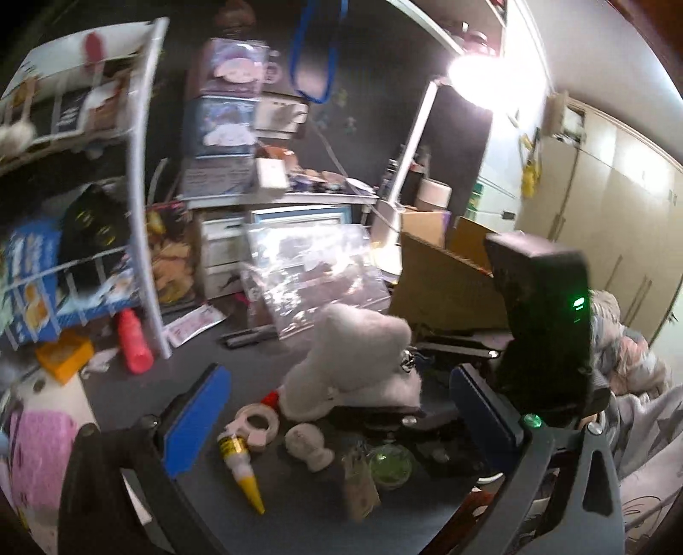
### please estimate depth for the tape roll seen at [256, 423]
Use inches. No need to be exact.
~9 in

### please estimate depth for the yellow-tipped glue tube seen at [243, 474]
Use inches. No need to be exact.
~6 in

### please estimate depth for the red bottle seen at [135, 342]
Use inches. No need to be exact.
~9 in

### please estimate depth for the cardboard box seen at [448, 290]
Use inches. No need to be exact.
~10 in

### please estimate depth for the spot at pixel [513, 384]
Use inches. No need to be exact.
~5 in

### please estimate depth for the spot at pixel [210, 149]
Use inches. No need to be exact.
~11 in

